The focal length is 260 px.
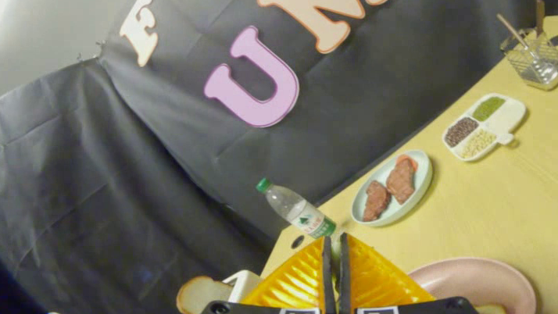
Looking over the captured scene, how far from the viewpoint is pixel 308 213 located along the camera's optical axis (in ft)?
1.68

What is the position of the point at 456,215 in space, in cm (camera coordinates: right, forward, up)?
(25.3, 30.3, -10.8)

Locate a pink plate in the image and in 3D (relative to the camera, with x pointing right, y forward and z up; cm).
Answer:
(505, 283), at (20.3, 14.3, -15.4)

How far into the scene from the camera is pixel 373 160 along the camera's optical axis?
2.666 ft

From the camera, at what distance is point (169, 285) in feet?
2.62

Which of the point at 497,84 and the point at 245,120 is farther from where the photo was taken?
the point at 245,120

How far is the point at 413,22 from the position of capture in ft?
1.84

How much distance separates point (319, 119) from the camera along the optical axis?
2.632ft

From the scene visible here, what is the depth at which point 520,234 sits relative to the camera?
0.18 metres

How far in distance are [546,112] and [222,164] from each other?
1017 millimetres

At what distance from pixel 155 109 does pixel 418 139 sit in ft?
3.29

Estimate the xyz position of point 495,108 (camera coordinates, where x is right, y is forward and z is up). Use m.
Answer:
(0.420, 0.364, 0.106)

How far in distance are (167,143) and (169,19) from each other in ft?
1.92

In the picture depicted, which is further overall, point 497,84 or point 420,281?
point 497,84

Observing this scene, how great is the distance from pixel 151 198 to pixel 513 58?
121.4 centimetres

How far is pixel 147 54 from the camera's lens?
89.2 centimetres

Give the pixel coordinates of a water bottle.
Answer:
(298, 211)

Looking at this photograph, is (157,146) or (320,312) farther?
(157,146)

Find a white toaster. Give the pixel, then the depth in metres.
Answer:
(241, 283), 0.312 metres

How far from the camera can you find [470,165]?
35.0 cm
